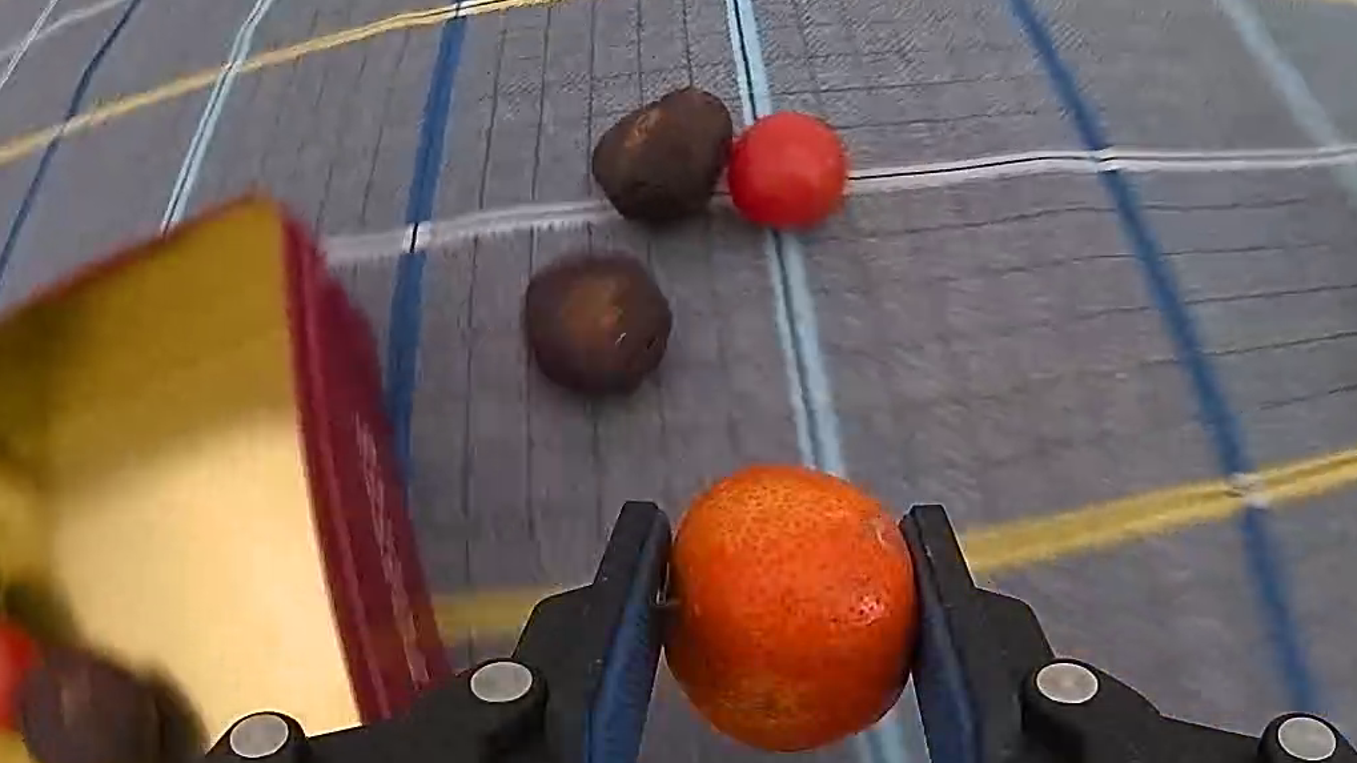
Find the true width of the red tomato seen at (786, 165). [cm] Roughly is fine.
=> 3 cm
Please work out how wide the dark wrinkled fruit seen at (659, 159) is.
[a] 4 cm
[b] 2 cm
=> [a]
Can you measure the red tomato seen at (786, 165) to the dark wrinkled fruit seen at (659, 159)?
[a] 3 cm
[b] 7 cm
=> [a]
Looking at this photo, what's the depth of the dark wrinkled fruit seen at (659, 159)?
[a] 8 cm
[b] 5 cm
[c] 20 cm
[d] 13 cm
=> [c]
